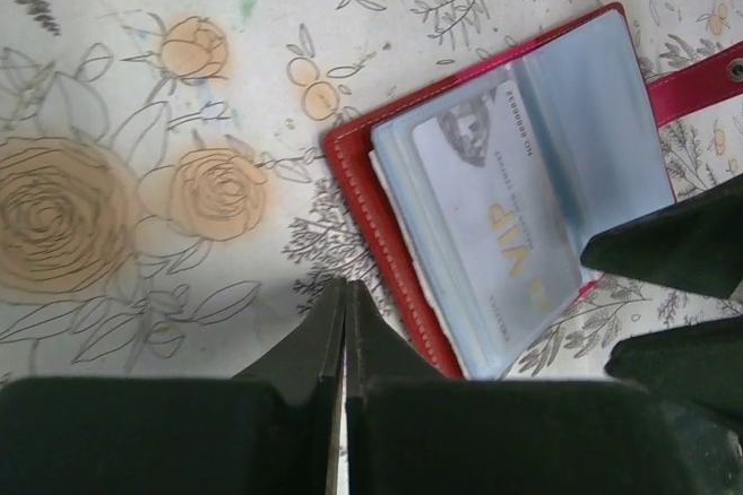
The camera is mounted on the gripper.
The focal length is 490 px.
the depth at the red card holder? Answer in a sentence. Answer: Judging by eye, the red card holder is 19.1 centimeters from the camera.
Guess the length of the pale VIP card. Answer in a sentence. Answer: The true length of the pale VIP card, not its pixel size, is 8.5 centimeters.
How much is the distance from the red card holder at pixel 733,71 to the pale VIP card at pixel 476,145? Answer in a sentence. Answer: The pale VIP card at pixel 476,145 lies at a distance from the red card holder at pixel 733,71 of about 11.7 centimeters.
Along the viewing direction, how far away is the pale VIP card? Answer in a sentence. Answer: The scene depth at the pale VIP card is 16.5 centimeters.
